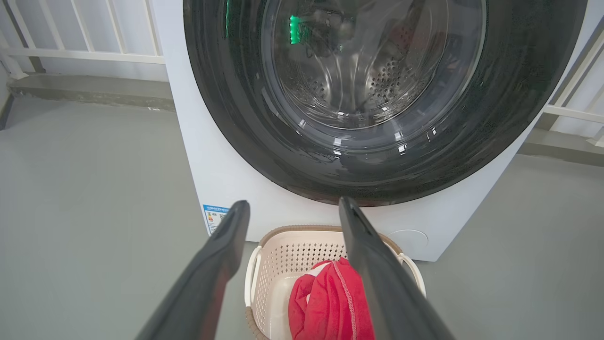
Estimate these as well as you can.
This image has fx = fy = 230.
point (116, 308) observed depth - 43.8 cm
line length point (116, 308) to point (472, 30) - 74.3 cm
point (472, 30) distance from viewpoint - 27.2 cm
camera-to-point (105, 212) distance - 61.9 cm
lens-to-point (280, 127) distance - 36.9 cm
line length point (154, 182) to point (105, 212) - 15.2 cm
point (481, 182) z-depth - 40.8 cm
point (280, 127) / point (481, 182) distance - 37.1 cm
